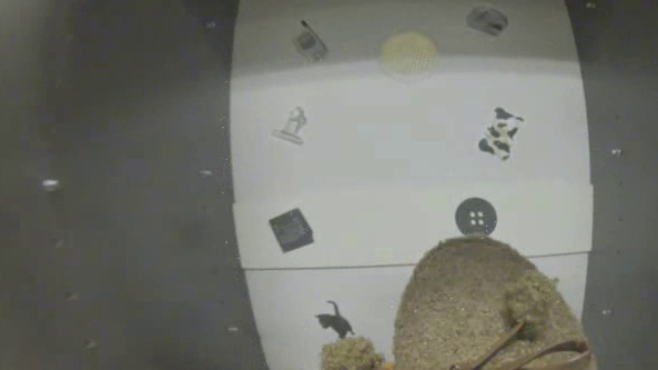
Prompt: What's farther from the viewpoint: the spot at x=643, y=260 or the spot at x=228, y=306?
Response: The spot at x=228, y=306

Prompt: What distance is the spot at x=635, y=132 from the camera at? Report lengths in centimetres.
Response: 19.0 centimeters

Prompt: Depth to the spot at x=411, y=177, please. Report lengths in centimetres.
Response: 28.9 centimeters

